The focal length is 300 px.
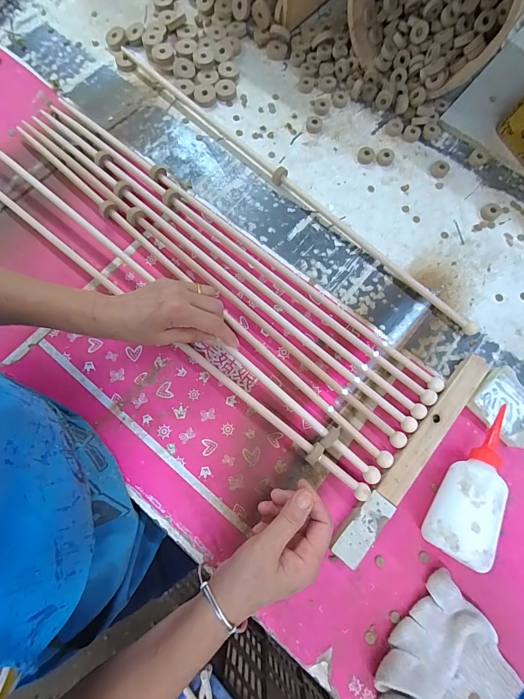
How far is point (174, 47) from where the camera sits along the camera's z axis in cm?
50.6

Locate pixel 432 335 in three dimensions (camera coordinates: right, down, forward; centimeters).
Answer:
(23.0, -1.9, 40.9)

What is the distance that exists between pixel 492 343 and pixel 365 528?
0.959 feet

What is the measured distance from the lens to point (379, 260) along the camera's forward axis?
43.4 cm

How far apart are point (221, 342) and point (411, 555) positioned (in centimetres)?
33.0

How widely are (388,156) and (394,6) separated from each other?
22.1 cm

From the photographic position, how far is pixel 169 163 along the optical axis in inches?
18.42

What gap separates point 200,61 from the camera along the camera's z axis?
50.1 cm

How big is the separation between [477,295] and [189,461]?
0.446 meters

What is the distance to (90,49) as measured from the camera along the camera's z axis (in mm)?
525

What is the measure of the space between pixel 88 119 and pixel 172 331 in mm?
398

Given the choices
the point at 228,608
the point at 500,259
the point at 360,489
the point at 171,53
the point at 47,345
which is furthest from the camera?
the point at 171,53

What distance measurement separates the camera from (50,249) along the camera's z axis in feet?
1.405

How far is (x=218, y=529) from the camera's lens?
34.8cm

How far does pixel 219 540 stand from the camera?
345 mm

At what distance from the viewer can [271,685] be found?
64.3cm

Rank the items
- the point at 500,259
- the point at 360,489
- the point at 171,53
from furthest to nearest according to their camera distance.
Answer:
the point at 171,53 → the point at 500,259 → the point at 360,489

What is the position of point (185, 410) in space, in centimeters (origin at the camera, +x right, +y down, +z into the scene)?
(-9.6, 7.6, 38.1)

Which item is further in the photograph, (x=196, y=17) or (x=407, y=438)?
(x=196, y=17)

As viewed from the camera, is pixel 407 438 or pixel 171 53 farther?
pixel 171 53

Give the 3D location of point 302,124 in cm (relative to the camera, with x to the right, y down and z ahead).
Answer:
(6.5, -36.1, 48.8)

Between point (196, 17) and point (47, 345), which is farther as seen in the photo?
point (196, 17)

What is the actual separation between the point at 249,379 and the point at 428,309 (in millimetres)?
263
